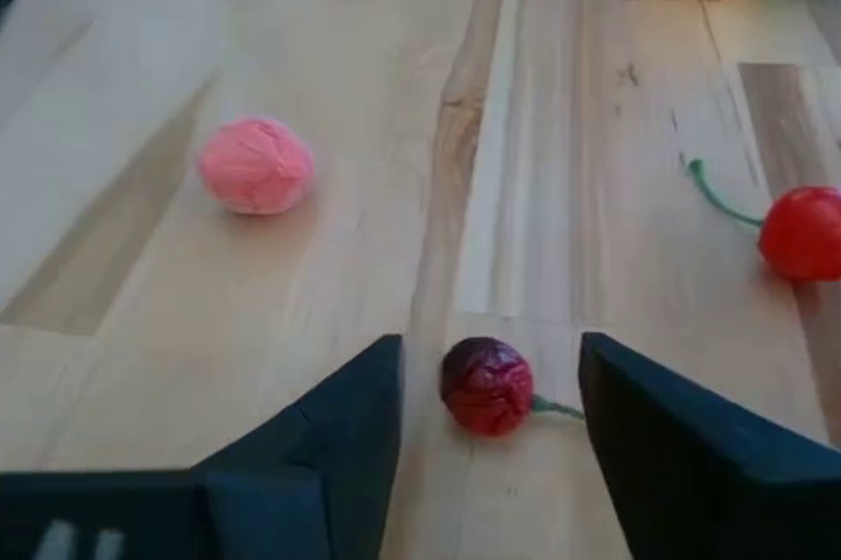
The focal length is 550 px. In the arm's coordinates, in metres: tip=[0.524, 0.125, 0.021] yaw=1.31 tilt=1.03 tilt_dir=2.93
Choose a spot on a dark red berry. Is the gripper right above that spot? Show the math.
Dark red berry: at (487, 387)
Spot straight below the gripper: (496, 374)
Error right in the image ≈ -0.001 m
Error up in the image ≈ -0.002 m
Image right, in the arm's axes = (cos(yaw), sin(yaw)) = (cos(1.31), sin(1.31)) = (0.258, 0.966)
Image up, in the arm's axes = (-sin(yaw), cos(yaw)) = (-0.966, 0.258)
Move = error right * image right + error up * image up = -0.001 * (0.258, 0.966) + (-0.002) * (-0.966, 0.258) = (0.002, -0.001) m
New position = tip + move = (0.524, 0.125) + (0.002, -0.001) = (0.526, 0.124) m
Distance to move = sqrt(0.002^2 + (-0.001)^2) = 0.002 m
Lined up (within 0.02 m)? 0.002 < 0.02, so yes
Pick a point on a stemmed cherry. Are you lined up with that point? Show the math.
Stemmed cherry: at (818, 233)
Spot straight below the gripper: (496, 374)
Error right in the image ≈ 0.077 m
Error up in the image ≈ 0.032 m
Image right, in the arm's axes = (cos(yaw), sin(yaw)) = (cos(1.31), sin(1.31)) = (0.258, 0.966)
Image up, in the arm's axes = (-sin(yaw), cos(yaw)) = (-0.966, 0.258)
Move = error right * image right + error up * image up = 0.077 * (0.258, 0.966) + 0.032 * (-0.966, 0.258) = (-0.011, 0.083) m
New position = tip + move = (0.524, 0.125) + (-0.011, 0.083) = (0.513, 0.208) m
Distance to move = sqrt((-0.011)^2 + 0.083^2) = 0.084 m
Lined up (within 0.02 m)? 0.084 >= 0.02, so no
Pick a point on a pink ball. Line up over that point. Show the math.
Pink ball: at (255, 164)
Spot straight below the gripper: (496, 374)
Error right in the image ≈ -0.062 m
Error up in the image ≈ 0.059 m
Image right, in the arm's axes = (cos(yaw), sin(yaw)) = (cos(1.31), sin(1.31)) = (0.258, 0.966)
Image up, in the arm's axes = (-sin(yaw), cos(yaw)) = (-0.966, 0.258)
Move = error right * image right + error up * image up = -0.062 * (0.258, 0.966) + 0.059 * (-0.966, 0.258) = (-0.073, -0.045) m
New position = tip + move = (0.524, 0.125) + (-0.073, -0.045) = (0.451, 0.080) m
Distance to move = sqrt((-0.073)^2 + (-0.045)^2) = 0.086 m
Lined up to begin with (within 0.02 m)? 0.086 >= 0.02, so no
